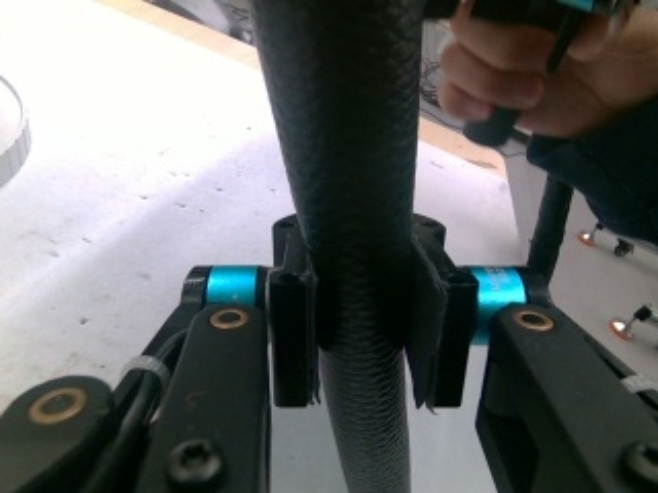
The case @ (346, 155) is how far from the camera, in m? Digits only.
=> 0.071
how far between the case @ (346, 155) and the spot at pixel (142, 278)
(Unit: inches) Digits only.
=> 5.8
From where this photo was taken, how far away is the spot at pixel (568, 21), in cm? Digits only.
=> 15.3
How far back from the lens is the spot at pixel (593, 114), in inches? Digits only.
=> 8.7
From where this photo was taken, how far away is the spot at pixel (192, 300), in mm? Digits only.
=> 87
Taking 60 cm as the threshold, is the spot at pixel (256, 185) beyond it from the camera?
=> no
